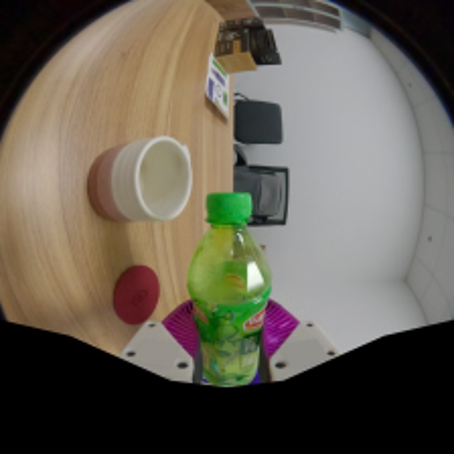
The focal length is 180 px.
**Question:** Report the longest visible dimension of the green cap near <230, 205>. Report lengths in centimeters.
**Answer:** Probably 2.5cm.

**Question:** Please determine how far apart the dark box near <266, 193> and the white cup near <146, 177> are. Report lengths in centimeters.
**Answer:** 94.6cm or so.

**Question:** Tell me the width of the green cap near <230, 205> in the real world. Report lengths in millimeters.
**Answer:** Approximately 17mm.

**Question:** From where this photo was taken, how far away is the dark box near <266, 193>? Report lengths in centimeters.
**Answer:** 106.1cm or so.

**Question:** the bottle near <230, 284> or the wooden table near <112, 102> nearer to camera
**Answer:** I'd say the bottle.

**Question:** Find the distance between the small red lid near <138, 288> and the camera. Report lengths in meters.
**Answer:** 0.207m or so.

